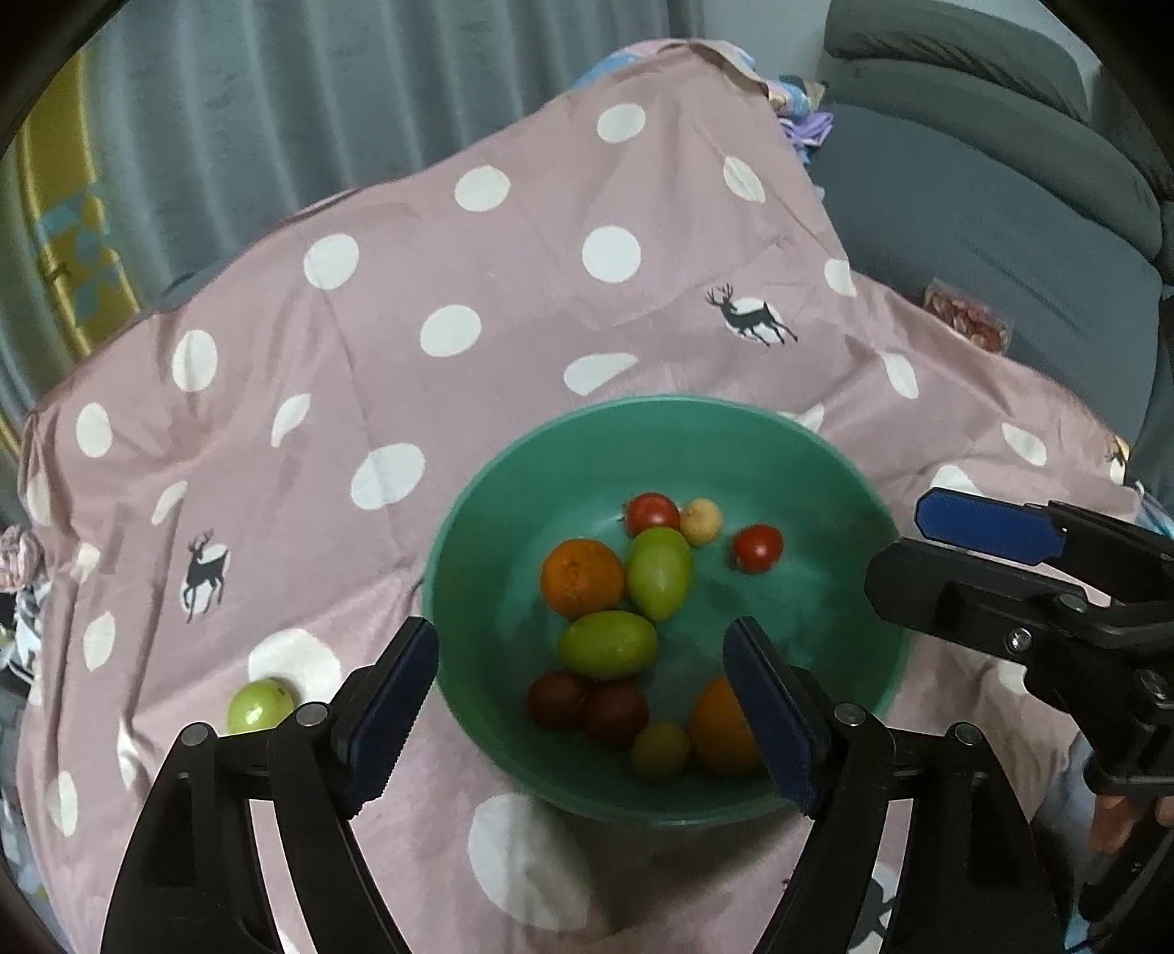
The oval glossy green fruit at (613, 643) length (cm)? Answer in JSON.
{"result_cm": 4.7}
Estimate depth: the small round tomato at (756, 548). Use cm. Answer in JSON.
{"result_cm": 23.5}
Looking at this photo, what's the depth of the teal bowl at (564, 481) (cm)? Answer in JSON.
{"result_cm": 25.1}
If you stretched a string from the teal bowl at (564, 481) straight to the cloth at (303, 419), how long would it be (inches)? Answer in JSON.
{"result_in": 12.6}
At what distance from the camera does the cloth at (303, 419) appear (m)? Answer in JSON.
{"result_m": 0.395}
